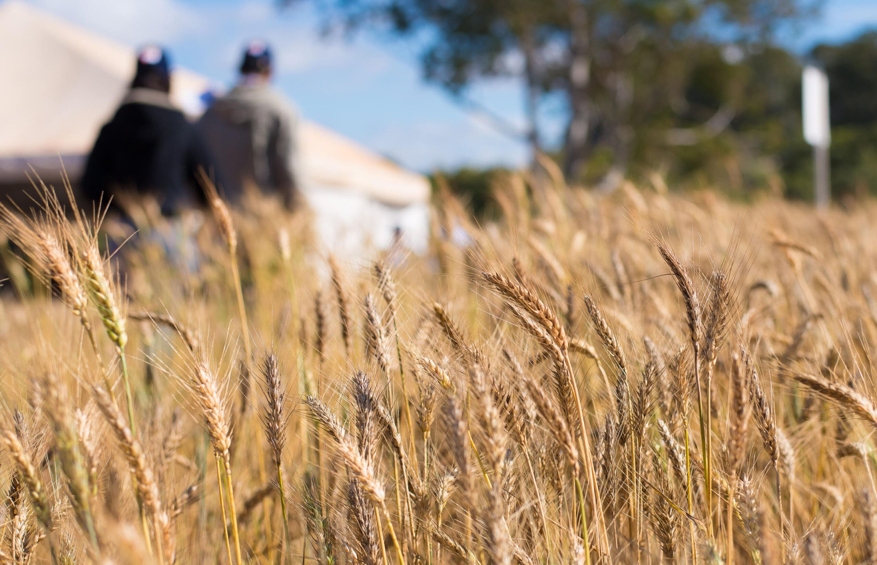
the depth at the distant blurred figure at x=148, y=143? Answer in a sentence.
Judging by eye, the distant blurred figure at x=148, y=143 is 3.85 m from the camera.
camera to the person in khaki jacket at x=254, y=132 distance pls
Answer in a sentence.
The z-distance from the camera to the person in khaki jacket at x=254, y=132 is 4.46 m.
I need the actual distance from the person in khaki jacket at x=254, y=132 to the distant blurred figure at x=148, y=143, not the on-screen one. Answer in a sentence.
The distant blurred figure at x=148, y=143 lies at a distance from the person in khaki jacket at x=254, y=132 of about 0.74 m.
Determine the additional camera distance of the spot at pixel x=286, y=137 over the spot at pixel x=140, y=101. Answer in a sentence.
Depth-wise, the spot at pixel x=286, y=137 exceeds the spot at pixel x=140, y=101 by 0.70 m.
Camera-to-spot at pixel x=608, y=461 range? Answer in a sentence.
The z-distance from the camera to the spot at pixel x=608, y=461 is 2.18 m.
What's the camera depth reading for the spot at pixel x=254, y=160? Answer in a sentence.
Relative to the camera, the spot at pixel x=254, y=160 sits at a depth of 4.57 m.
